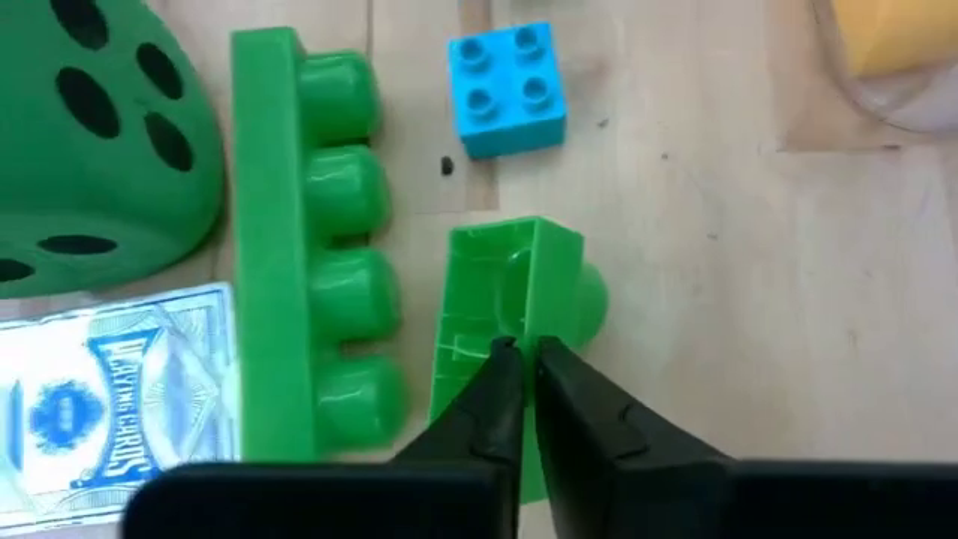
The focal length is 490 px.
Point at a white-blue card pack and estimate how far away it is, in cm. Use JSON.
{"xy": [117, 372], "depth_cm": 13.7}
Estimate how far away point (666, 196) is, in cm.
14.3
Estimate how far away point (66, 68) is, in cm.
11.3
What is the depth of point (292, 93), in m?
0.130
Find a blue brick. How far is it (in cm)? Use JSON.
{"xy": [503, 65], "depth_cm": 13.4}
